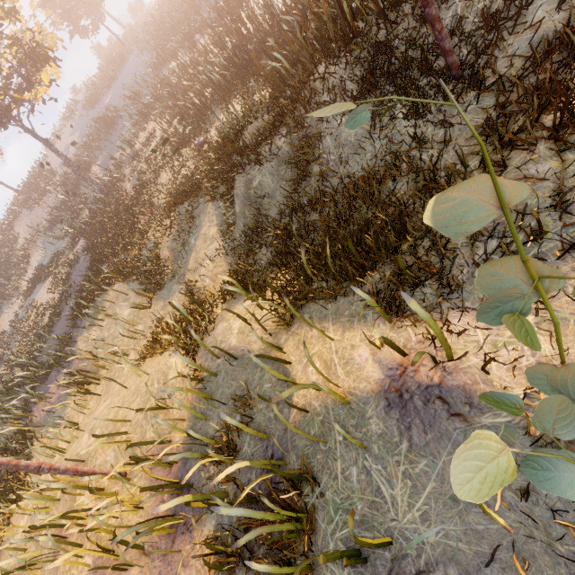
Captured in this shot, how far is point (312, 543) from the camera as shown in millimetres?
3051

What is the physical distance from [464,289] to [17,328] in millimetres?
30011

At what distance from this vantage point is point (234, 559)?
375 centimetres

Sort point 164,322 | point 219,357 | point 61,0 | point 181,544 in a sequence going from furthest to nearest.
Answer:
point 61,0 > point 164,322 > point 219,357 > point 181,544

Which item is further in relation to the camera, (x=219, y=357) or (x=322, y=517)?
(x=219, y=357)

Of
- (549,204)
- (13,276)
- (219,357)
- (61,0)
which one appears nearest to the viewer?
(549,204)

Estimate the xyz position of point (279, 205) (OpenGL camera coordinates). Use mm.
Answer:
(-187, 2017, -7055)

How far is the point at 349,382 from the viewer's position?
144 inches

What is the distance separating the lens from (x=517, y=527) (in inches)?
89.6

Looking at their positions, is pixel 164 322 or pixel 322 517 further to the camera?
pixel 164 322

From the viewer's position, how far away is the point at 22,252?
1180 inches

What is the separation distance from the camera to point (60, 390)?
11.8 metres

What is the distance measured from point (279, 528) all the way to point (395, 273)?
10.8 feet

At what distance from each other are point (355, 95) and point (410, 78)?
106 cm

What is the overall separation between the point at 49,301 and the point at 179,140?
14.5 m

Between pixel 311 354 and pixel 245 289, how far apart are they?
3.09 meters

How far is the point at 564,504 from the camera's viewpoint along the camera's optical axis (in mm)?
2211

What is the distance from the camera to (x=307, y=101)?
664 cm

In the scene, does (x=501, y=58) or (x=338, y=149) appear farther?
(x=338, y=149)

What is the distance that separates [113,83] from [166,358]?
154 feet

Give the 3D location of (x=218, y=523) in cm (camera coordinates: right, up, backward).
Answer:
(-101, -347, -423)

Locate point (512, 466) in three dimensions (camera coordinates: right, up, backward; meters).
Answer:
(0.87, -0.69, -1.11)

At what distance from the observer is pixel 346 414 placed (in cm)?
348
